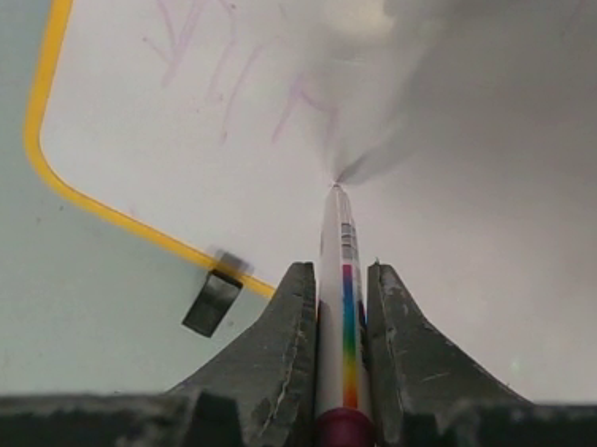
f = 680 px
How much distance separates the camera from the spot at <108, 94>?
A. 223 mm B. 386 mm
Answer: A.
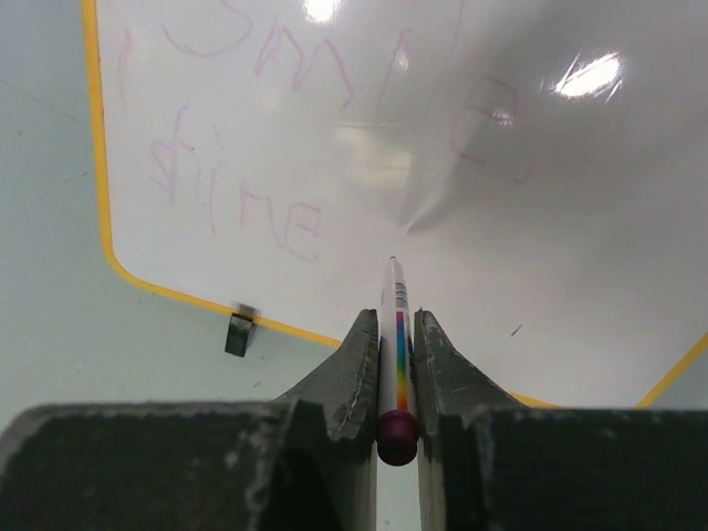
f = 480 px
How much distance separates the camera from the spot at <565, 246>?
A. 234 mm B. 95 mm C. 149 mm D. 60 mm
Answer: A.
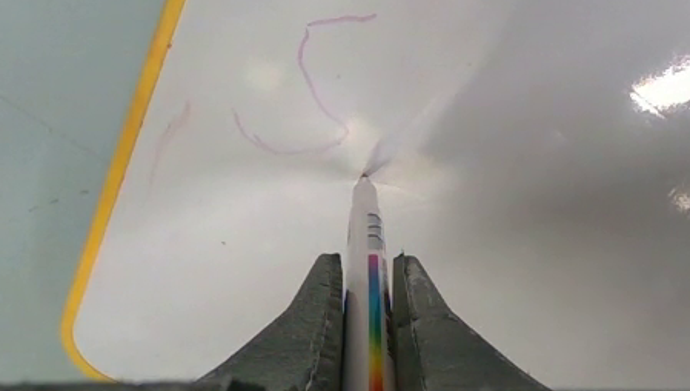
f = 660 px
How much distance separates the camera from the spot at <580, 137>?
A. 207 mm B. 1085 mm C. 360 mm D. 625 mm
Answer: A.
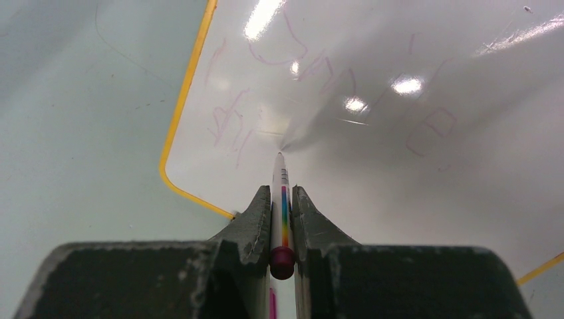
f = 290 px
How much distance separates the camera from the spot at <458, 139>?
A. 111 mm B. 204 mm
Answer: B.
